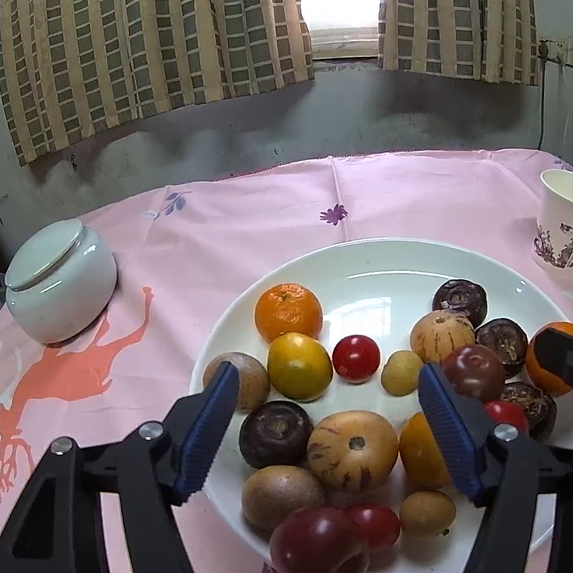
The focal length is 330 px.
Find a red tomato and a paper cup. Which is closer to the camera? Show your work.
Red tomato: at (355, 355), depth ≈ 19.2 cm
Paper cup: at (556, 251), depth ≈ 24.9 cm
Comparison: 19.2 < 24.9
Closer: red tomato
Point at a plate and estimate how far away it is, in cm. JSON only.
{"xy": [373, 287], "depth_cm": 25.9}
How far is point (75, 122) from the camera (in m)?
0.614
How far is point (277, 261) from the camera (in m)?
0.300
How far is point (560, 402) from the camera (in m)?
0.162
